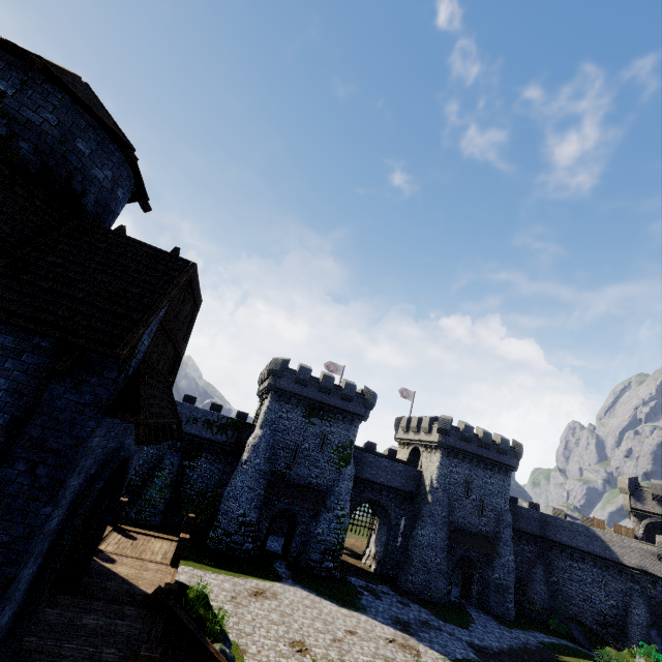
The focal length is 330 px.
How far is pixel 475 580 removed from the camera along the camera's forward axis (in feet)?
112

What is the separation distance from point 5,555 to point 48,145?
8936 mm

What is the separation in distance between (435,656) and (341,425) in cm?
1790

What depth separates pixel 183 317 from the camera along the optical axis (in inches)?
417

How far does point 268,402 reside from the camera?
3241 cm

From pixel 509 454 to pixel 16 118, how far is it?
46.2 metres

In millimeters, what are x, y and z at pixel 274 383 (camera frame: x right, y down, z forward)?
(-5503, 5099, 32312)

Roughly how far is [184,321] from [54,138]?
5611 mm

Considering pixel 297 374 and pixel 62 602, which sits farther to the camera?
pixel 297 374

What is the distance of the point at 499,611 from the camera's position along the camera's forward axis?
32812 millimetres

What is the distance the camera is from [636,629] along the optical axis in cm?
3103

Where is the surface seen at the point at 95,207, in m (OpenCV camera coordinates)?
(-6.85, -3.60, 9.63)

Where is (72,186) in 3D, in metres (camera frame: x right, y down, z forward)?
(-6.89, -3.85, 8.84)

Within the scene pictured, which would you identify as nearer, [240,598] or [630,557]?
[240,598]

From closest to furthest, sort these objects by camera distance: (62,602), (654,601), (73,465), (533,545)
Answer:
1. (73,465)
2. (62,602)
3. (654,601)
4. (533,545)

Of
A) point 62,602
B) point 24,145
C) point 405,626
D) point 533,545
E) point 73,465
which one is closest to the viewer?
point 73,465

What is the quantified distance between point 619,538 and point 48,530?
4897cm

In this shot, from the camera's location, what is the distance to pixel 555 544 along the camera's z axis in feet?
124

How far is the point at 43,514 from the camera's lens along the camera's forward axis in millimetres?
5668

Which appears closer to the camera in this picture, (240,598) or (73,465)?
(73,465)

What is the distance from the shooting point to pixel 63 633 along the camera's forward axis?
744cm

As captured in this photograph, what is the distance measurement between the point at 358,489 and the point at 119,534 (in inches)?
1052

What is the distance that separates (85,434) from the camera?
20.1 feet
